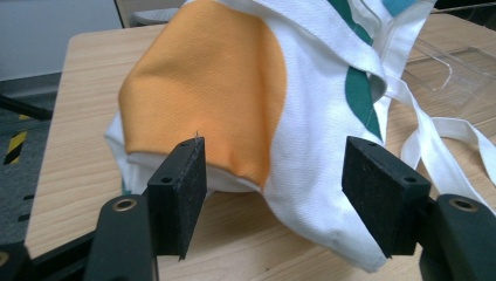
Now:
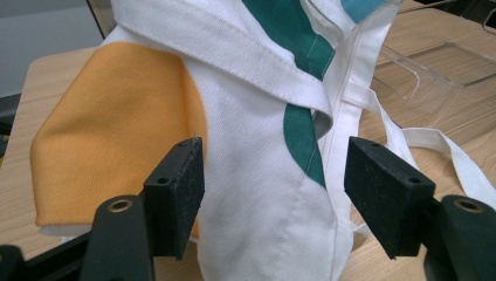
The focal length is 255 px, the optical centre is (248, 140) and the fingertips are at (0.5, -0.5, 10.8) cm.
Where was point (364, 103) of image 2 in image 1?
[394, 93]
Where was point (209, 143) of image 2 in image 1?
[288, 89]
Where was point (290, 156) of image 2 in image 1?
[351, 112]
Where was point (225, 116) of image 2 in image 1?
[301, 68]
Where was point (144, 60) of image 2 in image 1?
[225, 18]
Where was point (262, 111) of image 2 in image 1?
[327, 72]
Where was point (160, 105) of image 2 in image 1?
[234, 61]
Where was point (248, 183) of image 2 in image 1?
[317, 129]
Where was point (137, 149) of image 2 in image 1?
[210, 98]
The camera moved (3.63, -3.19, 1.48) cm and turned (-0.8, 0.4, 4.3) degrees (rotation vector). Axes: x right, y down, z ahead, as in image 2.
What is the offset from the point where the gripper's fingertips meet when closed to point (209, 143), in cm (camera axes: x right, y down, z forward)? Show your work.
Same point in image 1: (288, 89)
Lens distortion: small
Corrected for the turn = (288, 89) rotated by (0.8, -0.4, -4.3) degrees = (282, 83)
Disparity in x = 282 - 209 = 73 px
Pixels from centre = 282 - 248 = 34 px
Depth = (focal length · move right - pixels from centre · move ahead) / disparity = (255 · 3.63 - 34 · 1.48) / 73 = (925.65 - 50.32) / 73 = 875.33 / 73 = 12.0 cm
Right of the camera = (x - centre x) · depth / focal length = (209 - 248) · 12.0 / 255 = -1.8 cm
Down from the camera = (y - centre y) · depth / focal length = (143 - 140) · 12.0 / 255 = 0.1 cm
Offset = (right, down, depth) - fingertips = (-1.8, 0.1, 12.0) - (0.5, -0.5, 10.8) = (-2.3, 0.6, 1.2) cm
Between the fingers? maybe
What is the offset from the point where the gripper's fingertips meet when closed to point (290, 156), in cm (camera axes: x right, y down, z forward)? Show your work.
Same point in image 1: (351, 112)
Lens distortion: small
Corrected for the turn = (351, 112) rotated by (0.8, -0.4, -4.3) degrees = (347, 101)
Disparity in x = 347 - 290 = 57 px
Pixels from centre = 347 - 248 = 99 px
Depth = (focal length · move right - pixels from centre · move ahead) / disparity = (255 · 3.63 - 99 · 1.48) / 57 = (925.65 - 146.52) / 57 = 779.13 / 57 = 13.7 cm
Right of the camera = (x - centre x) · depth / focal length = (290 - 248) · 13.7 / 255 = 2.3 cm
Down from the camera = (y - centre y) · depth / focal length = (156 - 140) · 13.7 / 255 = 0.9 cm
Offset = (right, down, depth) - fingertips = (2.3, 0.9, 13.7) - (0.5, -0.5, 10.8) = (1.8, 1.4, 2.9) cm
Between the fingers? no
